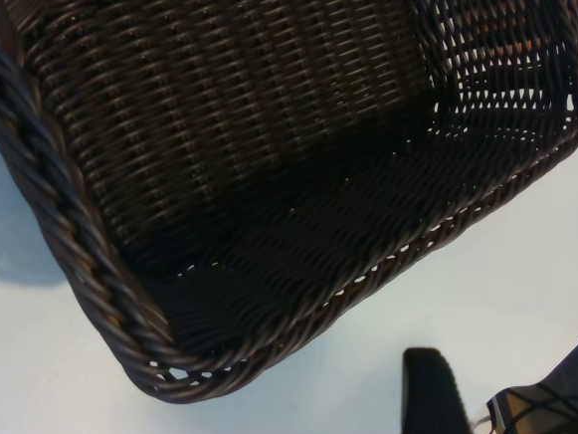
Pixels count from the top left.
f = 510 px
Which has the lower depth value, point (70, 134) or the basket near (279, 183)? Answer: point (70, 134)
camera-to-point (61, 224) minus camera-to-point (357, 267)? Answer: about -5.2 centimeters
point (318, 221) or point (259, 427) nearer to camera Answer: point (318, 221)
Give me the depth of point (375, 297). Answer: about 33.7 centimeters
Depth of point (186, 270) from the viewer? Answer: about 24.8 centimeters
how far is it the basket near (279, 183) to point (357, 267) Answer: about 8.1 centimeters
